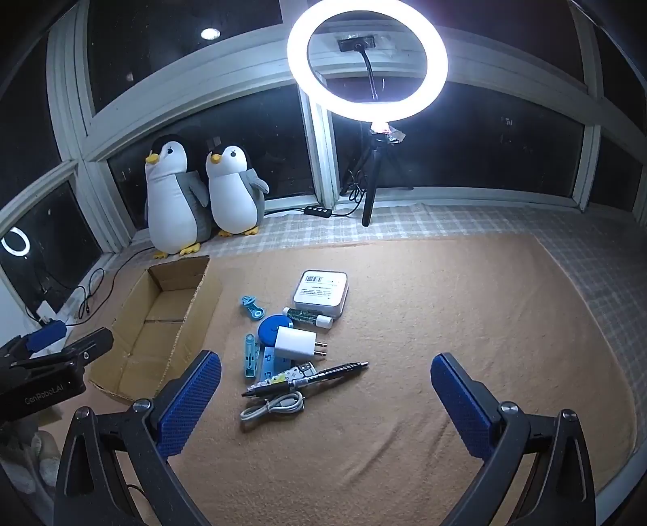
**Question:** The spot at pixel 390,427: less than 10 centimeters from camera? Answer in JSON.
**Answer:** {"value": false}

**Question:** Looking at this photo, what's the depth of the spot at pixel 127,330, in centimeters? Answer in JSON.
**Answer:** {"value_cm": 32.8}

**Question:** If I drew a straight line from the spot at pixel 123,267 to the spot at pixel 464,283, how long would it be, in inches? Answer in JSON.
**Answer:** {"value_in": 33.0}

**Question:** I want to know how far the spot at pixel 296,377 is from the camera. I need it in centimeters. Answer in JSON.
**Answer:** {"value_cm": 26.6}

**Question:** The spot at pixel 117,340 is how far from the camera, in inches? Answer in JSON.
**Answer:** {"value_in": 11.8}

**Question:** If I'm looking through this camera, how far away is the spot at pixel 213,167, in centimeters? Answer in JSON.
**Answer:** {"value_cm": 45.8}

